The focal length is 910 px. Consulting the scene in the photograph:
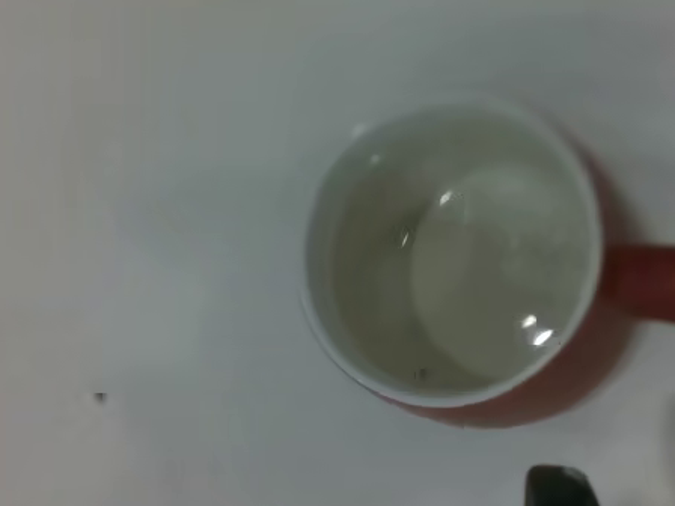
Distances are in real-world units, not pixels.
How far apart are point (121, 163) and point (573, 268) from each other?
163 mm

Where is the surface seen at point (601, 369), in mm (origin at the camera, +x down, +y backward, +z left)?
(34, -265, -77)

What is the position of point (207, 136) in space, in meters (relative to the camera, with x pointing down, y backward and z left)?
(-0.040, -0.322, 0.045)

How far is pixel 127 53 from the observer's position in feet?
1.108

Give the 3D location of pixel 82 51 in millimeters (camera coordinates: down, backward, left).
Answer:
(-73, -345, 93)

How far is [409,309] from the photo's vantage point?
0.935 ft

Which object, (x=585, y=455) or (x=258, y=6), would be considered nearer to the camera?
(x=585, y=455)

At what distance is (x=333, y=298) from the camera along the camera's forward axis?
0.286 m

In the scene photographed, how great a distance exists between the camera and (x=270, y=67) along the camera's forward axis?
1.043 feet

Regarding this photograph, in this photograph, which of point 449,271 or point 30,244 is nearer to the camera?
point 449,271

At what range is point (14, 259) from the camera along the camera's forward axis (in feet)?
1.120

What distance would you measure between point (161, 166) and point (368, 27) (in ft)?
0.283

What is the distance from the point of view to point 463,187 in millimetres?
287

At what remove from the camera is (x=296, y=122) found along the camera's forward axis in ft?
1.020

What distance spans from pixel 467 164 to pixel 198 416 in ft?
0.399

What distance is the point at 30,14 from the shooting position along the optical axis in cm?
35.5

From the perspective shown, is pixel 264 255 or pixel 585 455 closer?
pixel 585 455

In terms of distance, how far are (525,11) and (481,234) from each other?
0.237ft

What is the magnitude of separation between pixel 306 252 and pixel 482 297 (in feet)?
0.189

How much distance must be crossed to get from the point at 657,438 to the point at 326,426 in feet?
0.330

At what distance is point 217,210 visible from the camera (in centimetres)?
31.6
